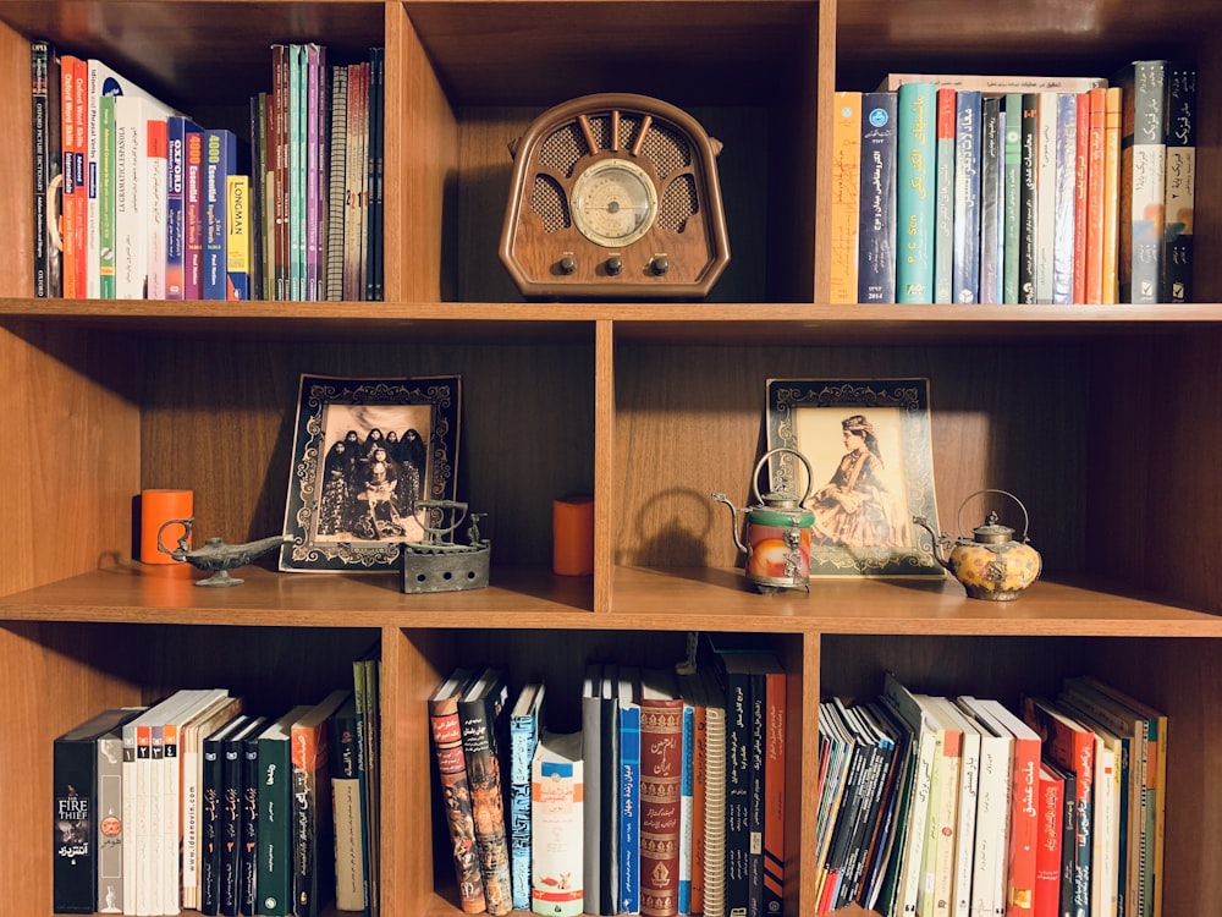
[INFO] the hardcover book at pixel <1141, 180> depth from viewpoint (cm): 118.3
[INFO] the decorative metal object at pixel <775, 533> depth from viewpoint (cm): 121.8
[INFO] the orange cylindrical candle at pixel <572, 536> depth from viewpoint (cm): 132.5
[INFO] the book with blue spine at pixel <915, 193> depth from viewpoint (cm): 118.8
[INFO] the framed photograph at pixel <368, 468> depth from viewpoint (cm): 137.2
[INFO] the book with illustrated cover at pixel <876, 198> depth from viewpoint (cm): 118.6
